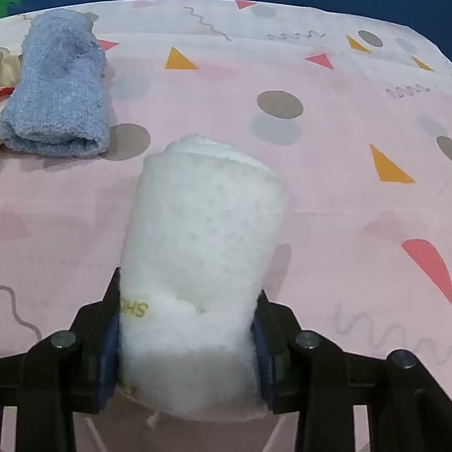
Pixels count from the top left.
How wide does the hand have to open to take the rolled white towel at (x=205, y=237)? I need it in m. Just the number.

0.042

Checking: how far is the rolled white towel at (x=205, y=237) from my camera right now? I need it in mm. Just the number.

88

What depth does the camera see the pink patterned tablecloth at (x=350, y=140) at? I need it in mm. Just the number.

185

